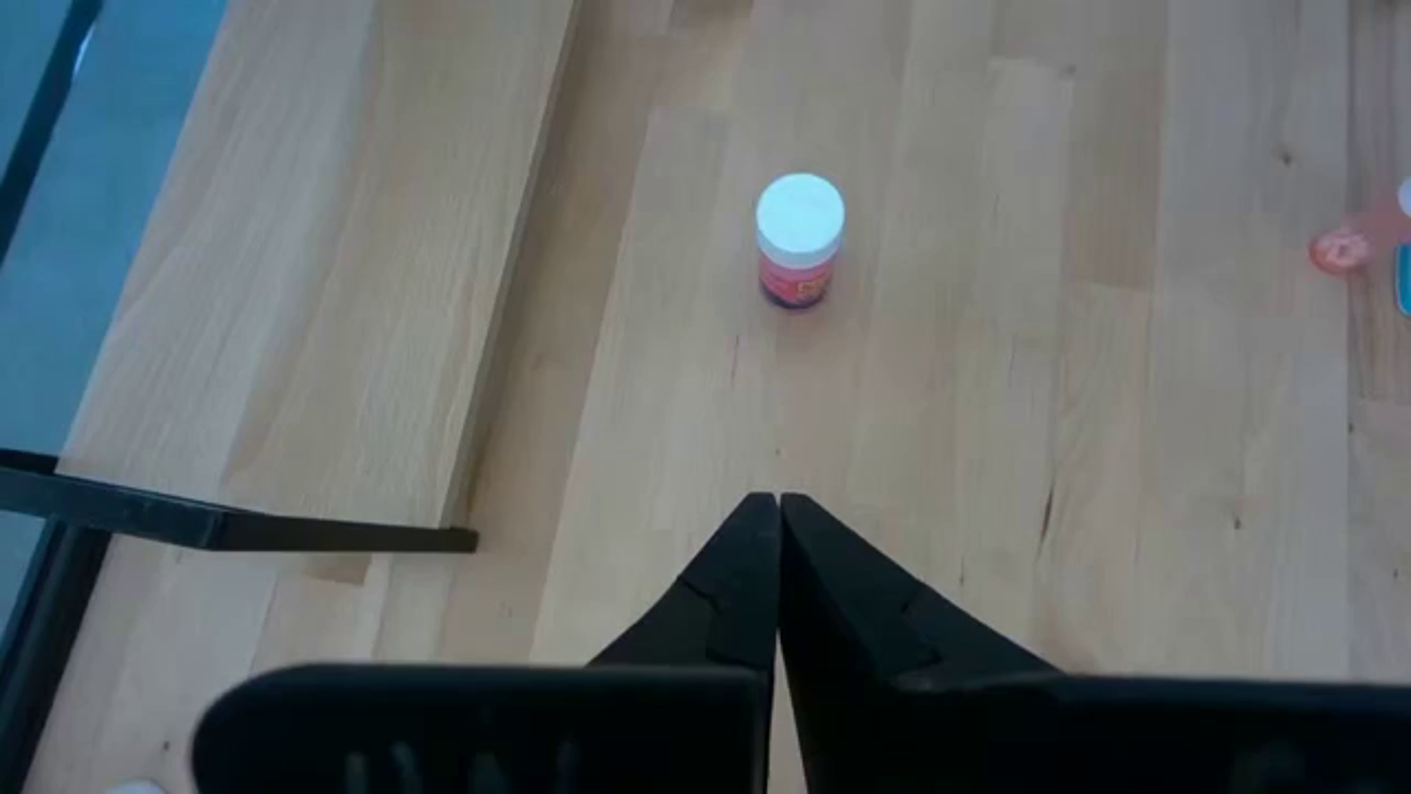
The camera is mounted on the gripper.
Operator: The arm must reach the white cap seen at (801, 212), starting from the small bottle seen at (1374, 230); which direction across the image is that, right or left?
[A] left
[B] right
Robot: [A] left
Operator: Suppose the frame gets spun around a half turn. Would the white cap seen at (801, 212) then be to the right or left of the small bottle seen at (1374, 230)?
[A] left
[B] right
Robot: [B] right
